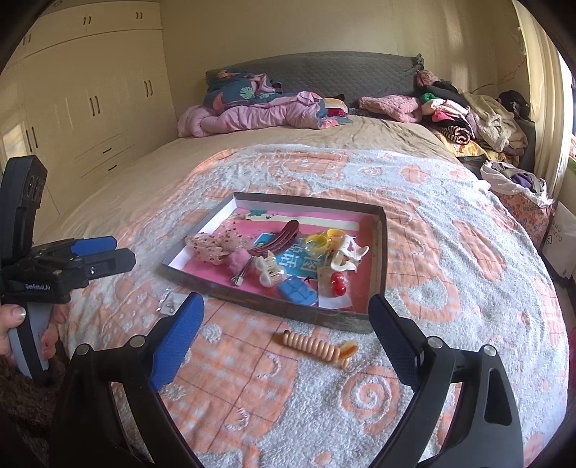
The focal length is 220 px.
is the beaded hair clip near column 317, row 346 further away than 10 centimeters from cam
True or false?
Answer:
true
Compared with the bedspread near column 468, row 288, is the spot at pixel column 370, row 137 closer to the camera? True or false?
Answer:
false
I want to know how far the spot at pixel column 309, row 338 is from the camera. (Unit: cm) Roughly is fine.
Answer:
21 centimeters
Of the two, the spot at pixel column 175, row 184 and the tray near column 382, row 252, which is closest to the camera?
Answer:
the tray near column 382, row 252
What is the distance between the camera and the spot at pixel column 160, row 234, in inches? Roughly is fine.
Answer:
17 inches
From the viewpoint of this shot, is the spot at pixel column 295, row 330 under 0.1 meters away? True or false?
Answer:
false
